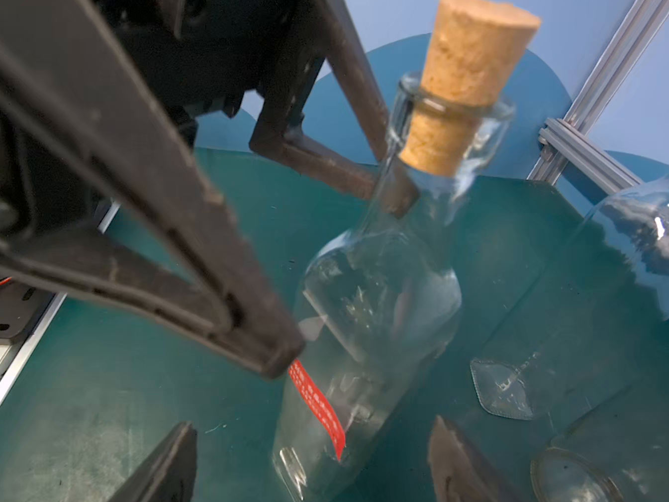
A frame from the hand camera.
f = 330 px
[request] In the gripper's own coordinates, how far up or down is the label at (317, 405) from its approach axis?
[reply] Down 4 cm
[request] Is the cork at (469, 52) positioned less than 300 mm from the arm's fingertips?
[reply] Yes
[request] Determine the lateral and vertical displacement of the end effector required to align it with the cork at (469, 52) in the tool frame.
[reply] Right 4 cm; up 9 cm
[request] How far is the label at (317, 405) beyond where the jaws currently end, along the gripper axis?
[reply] Roughly 5 cm
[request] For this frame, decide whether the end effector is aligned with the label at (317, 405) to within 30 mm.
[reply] No
